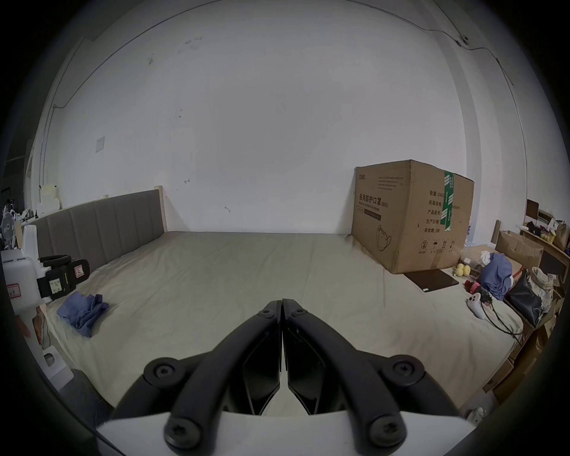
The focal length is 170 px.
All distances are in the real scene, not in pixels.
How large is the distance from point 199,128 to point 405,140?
159.2 cm

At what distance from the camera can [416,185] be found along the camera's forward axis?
0.531 meters

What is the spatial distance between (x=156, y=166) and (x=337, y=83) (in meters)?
1.556

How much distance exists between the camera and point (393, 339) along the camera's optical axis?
319 millimetres

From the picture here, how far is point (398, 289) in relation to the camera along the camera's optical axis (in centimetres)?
52.6

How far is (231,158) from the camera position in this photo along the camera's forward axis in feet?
3.564

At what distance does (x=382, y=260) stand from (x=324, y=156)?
766 millimetres

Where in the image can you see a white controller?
[477,303]

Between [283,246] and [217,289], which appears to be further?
[283,246]

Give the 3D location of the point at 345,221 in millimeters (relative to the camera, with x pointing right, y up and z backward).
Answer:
(448, 56, -1202)

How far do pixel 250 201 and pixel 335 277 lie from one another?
793 mm

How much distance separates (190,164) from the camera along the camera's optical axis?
109.1 cm

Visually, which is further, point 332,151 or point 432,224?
point 332,151

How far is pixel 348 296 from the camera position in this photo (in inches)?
20.36

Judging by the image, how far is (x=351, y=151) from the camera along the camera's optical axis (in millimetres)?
1055

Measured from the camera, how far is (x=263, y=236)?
1.106m

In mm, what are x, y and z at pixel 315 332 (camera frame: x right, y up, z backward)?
(14, -48, -68)
